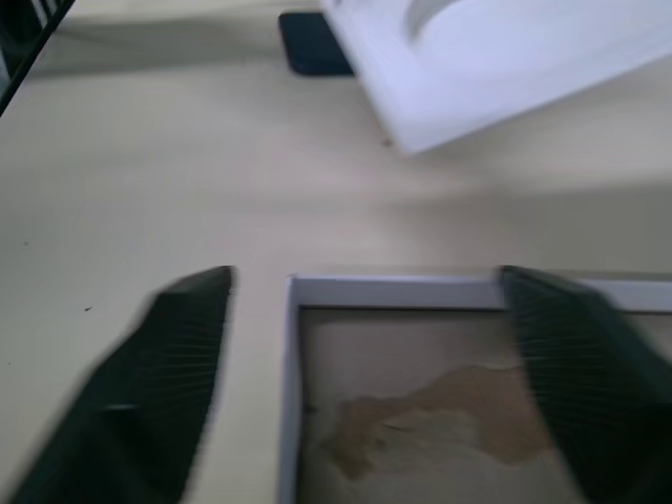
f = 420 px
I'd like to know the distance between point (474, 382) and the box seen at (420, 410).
About 0.9 inches.

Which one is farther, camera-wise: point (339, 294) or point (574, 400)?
Point (339, 294).

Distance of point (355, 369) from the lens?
About 5.6 inches.

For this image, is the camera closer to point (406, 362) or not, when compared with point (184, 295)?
No.

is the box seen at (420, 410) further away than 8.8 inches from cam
No.

